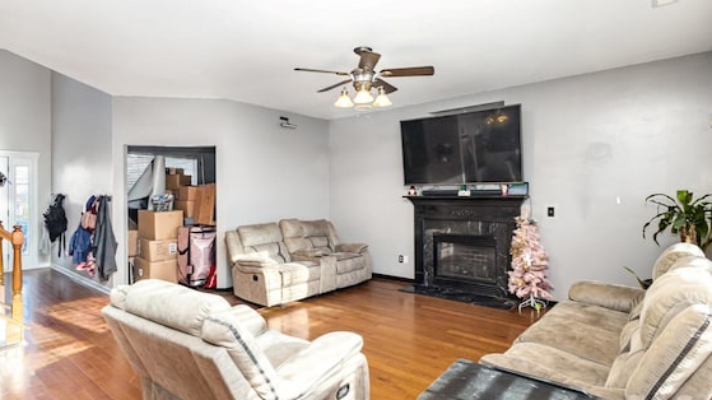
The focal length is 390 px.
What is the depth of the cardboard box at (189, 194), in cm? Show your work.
Opposite edges: (175, 193), (200, 193)
Actual size ≈ 39.4 cm
Size in the image = 200 − 175 = 25 px
Depth = focal length × actual size ÷ size in the image = 390 × 39.4 ÷ 25 = 614.6 cm
